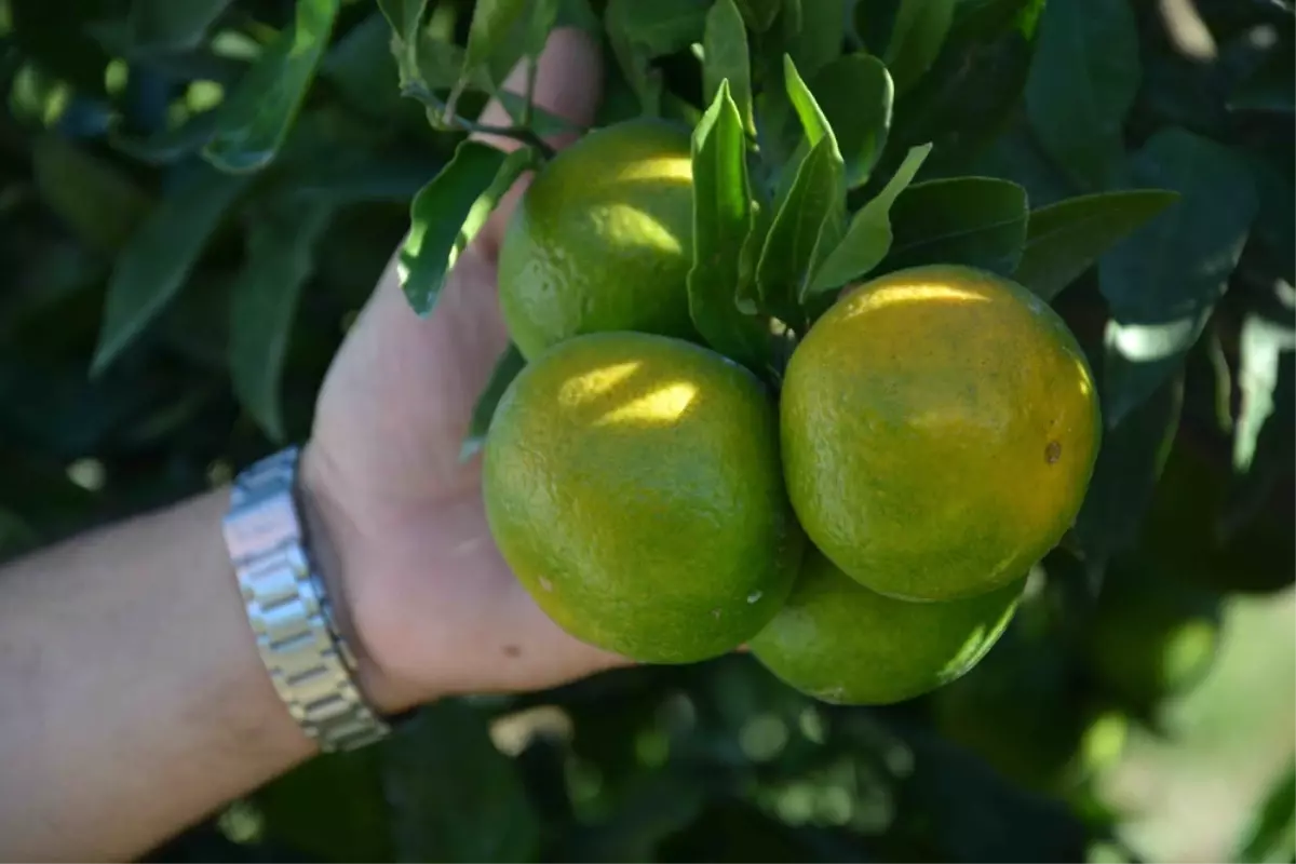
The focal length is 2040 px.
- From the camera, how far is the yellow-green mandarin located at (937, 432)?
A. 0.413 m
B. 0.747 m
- A
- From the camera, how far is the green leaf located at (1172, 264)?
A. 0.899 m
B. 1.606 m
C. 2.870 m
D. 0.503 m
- D
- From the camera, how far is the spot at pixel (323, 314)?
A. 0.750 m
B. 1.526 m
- A
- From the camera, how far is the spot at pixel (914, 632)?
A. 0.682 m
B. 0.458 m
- B
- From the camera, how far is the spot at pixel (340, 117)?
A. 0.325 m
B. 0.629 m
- B
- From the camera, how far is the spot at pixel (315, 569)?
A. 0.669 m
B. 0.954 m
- A
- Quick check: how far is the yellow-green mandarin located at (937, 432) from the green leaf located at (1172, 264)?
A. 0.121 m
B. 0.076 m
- A
